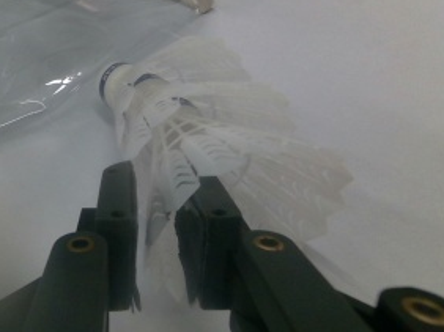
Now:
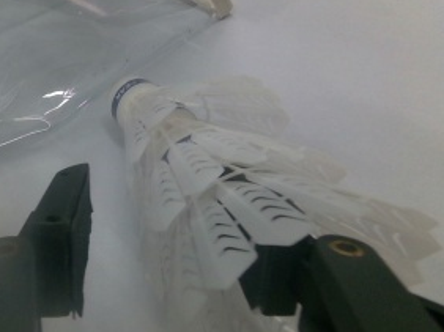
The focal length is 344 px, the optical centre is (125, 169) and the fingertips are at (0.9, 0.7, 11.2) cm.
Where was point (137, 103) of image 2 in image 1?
[126, 86]
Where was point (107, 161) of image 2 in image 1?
[98, 139]
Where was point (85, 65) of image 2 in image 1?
[80, 56]
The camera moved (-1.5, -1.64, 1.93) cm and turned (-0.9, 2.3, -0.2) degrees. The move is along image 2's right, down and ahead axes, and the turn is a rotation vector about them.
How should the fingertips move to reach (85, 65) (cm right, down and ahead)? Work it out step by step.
In image 1: (80, 56)
Lens distortion: small
Without the rotation = (80, 56) rotated by (0.9, -2.3, 0.2) degrees = (66, 49)
Shift in x = 66 - 85 = -19 px
Pixels from centre = 66 - 125 = -59 px
Depth = (focal length × move right - pixels from centre × move ahead) / shift = (344 × (-1.5) - (-59) × 1.93) / (-19) = (-516 - (-113.87)) / (-19) = -402.13 / (-19) = 21.2 cm
Right of the camera = (x - centre x) × depth / focal length = (85 - 125) × 21.2 / 344 = -2.5 cm
Down from the camera = (y - centre y) × depth / focal length = (65 - 169) × 21.2 / 344 = -6.4 cm
Offset = (right, down, depth) - fingertips = (-2.5, -6.4, 21.2) - (0.9, 0.7, 11.2) = (-3.4, -7.1, 10.0) cm
Between the fingers? no
